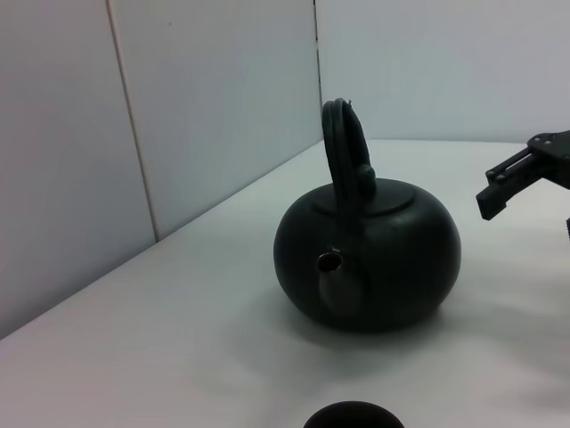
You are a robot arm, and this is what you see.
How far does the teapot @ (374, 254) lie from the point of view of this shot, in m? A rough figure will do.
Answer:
It's roughly 0.34 meters from the lens.
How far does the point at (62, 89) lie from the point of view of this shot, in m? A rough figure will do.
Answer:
It's roughly 0.45 meters from the lens.
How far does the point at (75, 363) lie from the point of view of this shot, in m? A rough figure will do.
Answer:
It's roughly 0.39 meters from the lens.
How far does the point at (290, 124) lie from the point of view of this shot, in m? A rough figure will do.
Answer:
It's roughly 0.78 meters from the lens.
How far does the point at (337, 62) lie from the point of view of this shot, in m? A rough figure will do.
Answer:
It's roughly 0.81 meters from the lens.
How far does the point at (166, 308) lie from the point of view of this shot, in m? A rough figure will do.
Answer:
It's roughly 0.44 meters from the lens.
